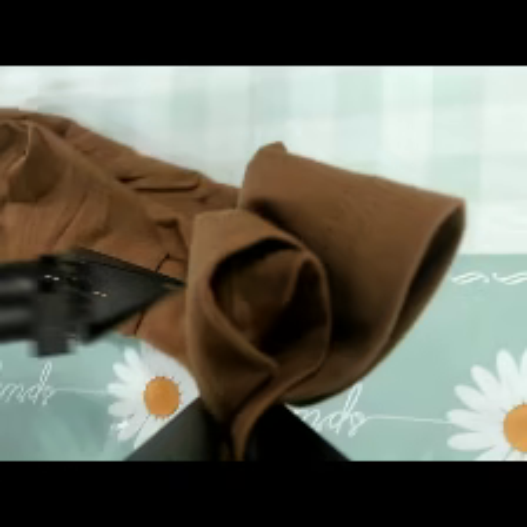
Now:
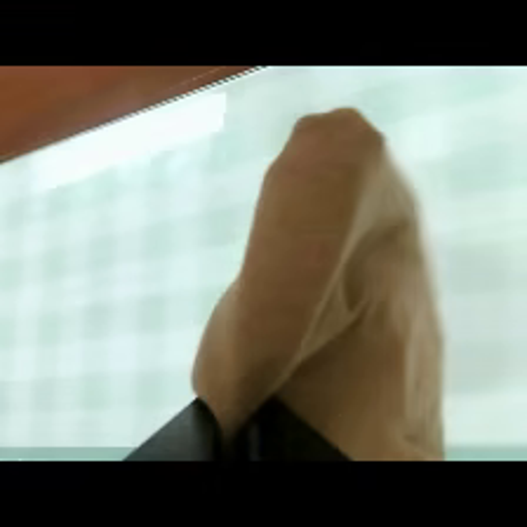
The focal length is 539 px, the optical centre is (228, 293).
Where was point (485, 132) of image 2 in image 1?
out of view
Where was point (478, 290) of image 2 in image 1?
[439, 108]
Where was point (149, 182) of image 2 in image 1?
out of view
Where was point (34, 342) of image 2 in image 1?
out of view
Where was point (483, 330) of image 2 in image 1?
[439, 145]
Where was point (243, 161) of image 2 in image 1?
out of view
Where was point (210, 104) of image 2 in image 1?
out of view
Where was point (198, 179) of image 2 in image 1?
out of view
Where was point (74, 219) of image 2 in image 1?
out of view
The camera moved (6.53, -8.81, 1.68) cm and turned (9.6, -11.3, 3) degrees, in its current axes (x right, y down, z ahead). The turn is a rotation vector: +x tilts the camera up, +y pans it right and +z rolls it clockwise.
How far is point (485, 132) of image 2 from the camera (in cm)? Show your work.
Same point in image 1: out of view, so can't triangulate
Estimated depth ≈ 41.9 cm
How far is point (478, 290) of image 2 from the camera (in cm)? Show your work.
Same point in image 1: (439, 108)
Lens distortion: small
Corrected for the turn = (439, 108) rotated by (-9.6, 11.3, -3) degrees = (551, 177)
Parallax in y = 177 − 290 = -113 px
Pixels from centre = 177 − 293 = -116 px
Depth = (focal length × move down − pixels from centre × move ahead) ÷ parallax = (539 × (-8.81) − (-116) × 1.68) ÷ (-113) = (-4748.59 − (-194.88)) ÷ (-113) = -4553.71 ÷ (-113) = 40.3 cm
